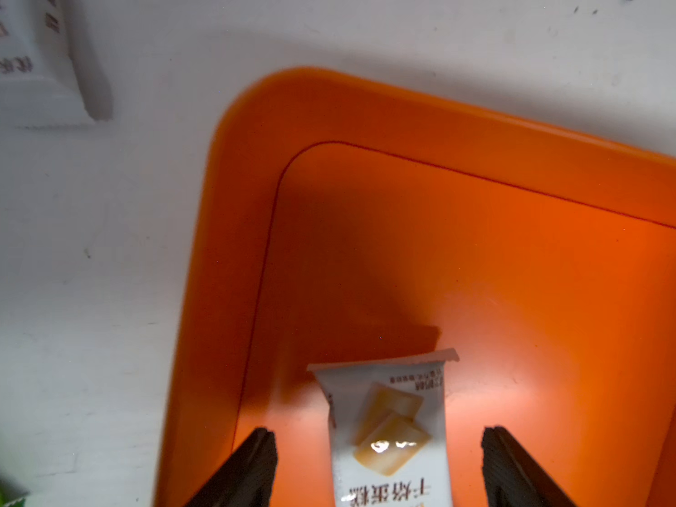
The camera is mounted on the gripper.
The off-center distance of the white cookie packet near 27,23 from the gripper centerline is 4.4 in left.
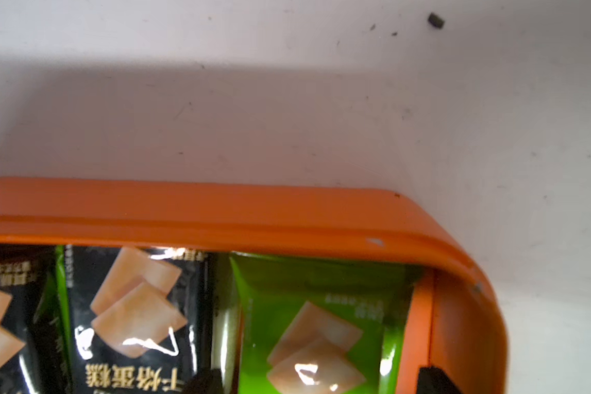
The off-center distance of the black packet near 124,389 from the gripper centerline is 2.4 in left.
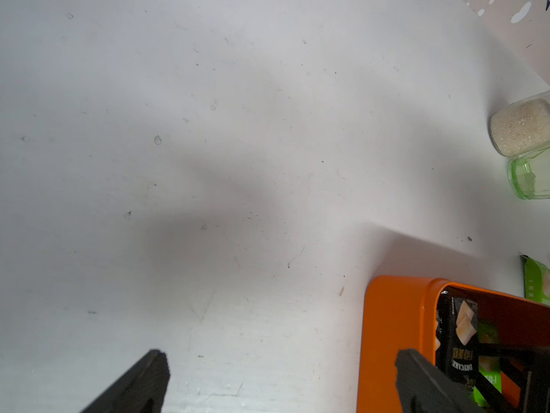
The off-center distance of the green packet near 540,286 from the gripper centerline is 12.4 in right.
